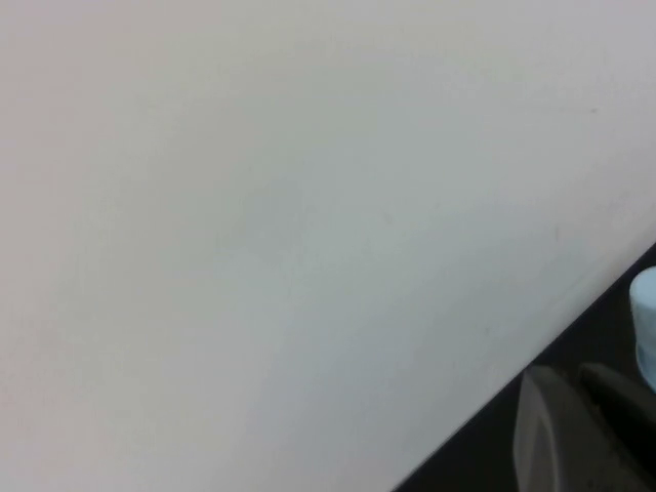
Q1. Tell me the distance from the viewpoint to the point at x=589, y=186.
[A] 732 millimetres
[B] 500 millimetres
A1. A

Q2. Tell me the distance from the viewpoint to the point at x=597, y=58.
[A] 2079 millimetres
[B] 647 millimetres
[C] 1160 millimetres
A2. B

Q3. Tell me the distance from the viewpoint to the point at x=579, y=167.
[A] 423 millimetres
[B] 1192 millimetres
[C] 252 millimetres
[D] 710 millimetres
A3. D

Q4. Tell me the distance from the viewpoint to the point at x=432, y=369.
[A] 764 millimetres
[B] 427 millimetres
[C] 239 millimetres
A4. A

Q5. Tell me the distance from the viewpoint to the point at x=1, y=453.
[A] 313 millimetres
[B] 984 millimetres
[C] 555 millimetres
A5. C

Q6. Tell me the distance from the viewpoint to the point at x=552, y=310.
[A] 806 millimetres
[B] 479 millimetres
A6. A

